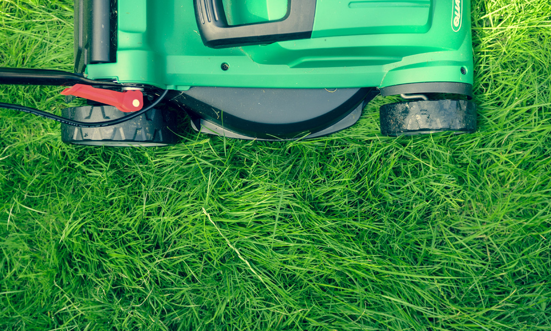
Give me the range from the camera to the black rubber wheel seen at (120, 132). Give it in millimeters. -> Approx. 546 millimeters
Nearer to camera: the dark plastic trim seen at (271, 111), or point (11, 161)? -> The dark plastic trim seen at (271, 111)
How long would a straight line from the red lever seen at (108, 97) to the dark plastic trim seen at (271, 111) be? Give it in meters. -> Approx. 0.221 meters
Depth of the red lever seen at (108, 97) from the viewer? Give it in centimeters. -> Approx. 50.5 centimeters
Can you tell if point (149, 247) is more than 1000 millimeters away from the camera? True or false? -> False
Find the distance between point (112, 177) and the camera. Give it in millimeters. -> Approx. 635 millimeters
